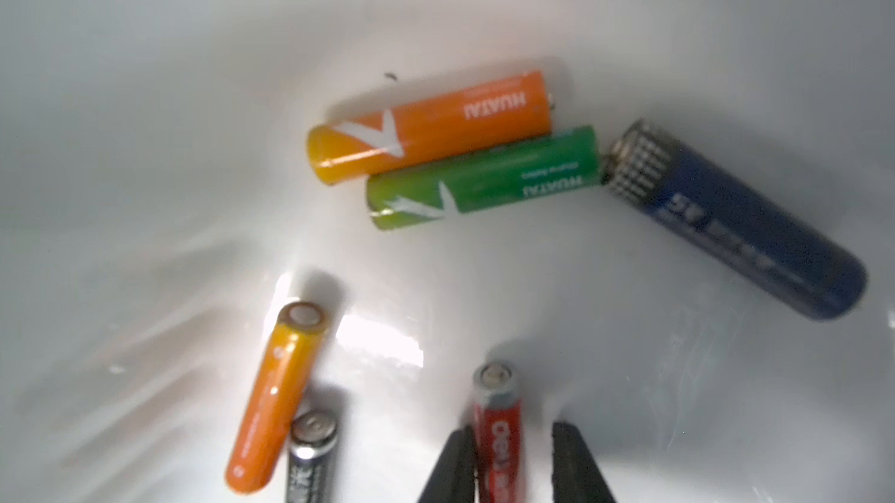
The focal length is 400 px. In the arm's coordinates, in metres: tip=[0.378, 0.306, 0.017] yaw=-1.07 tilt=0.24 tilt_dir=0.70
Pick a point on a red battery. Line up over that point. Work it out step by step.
Red battery: pixel (499, 401)
Going straight down, the gripper lands at: (502, 439)
Offset right in the picture ≈ 0.000 m
Offset up in the picture ≈ 0.016 m
Picture right, in the arm's axes = (cos(yaw), sin(yaw)) = (cos(-1.07), sin(-1.07)) = (0.480, -0.877)
Picture up, in the arm's axes = (-sin(yaw), cos(yaw)) = (0.877, 0.480)
Move = offset right × picture right + offset up × picture up = 0.000 × (0.480, -0.877) + 0.016 × (0.877, 0.480) = (0.014, 0.008) m
Goal = tip + move = (0.378, 0.306) + (0.014, 0.008) = (0.392, 0.314) m
Length of the move = √(0.014² + 0.008²) = 0.016 m
Lined up already (within 0.02 m)? 0.016 < 0.02, so yes
